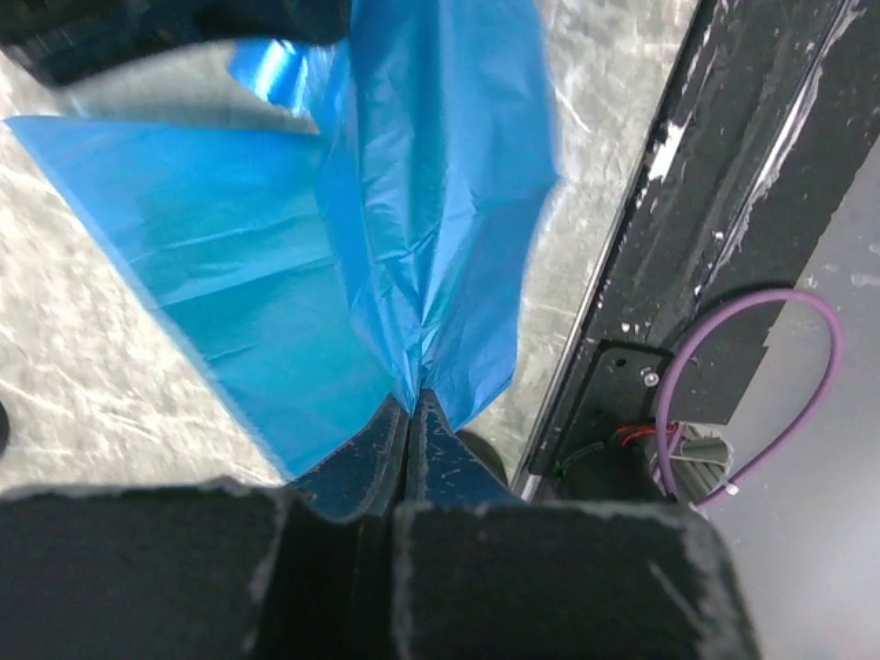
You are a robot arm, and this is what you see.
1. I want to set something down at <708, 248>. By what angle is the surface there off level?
0 degrees
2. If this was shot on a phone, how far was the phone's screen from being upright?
62 degrees
